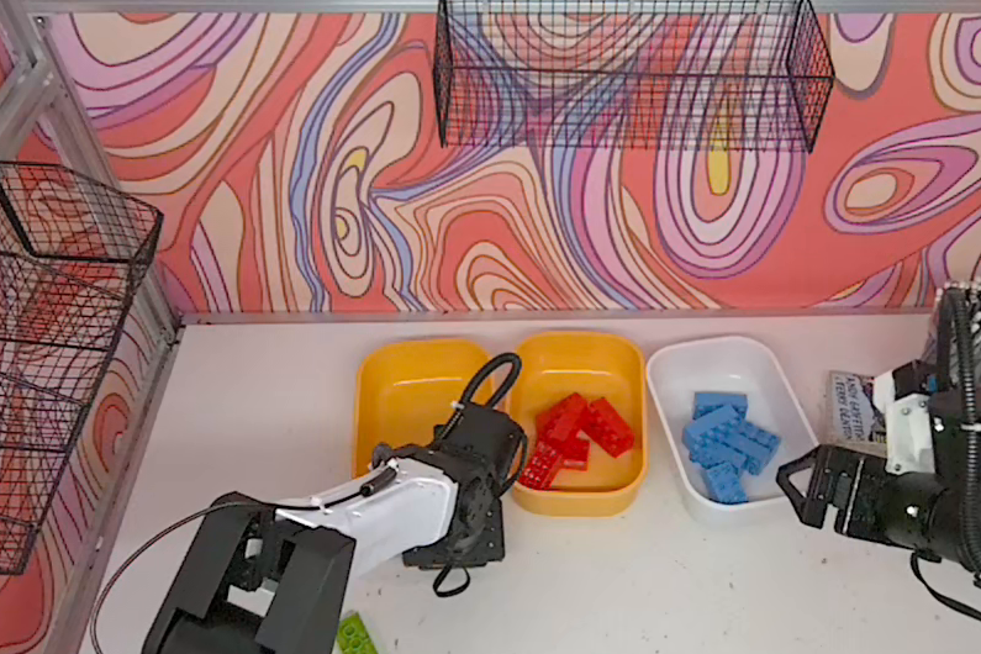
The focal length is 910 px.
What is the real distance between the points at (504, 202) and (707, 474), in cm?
43.6
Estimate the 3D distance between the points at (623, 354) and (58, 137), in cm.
70.0
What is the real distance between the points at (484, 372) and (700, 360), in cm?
35.5
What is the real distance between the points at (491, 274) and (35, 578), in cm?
65.4
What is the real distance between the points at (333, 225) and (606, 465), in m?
0.48
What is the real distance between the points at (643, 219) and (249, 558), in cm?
76.2
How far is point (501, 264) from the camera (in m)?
1.24
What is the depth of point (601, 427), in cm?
106.5
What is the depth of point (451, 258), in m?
1.22
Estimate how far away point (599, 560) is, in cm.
101.1
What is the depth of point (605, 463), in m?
1.08
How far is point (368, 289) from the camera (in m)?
1.26
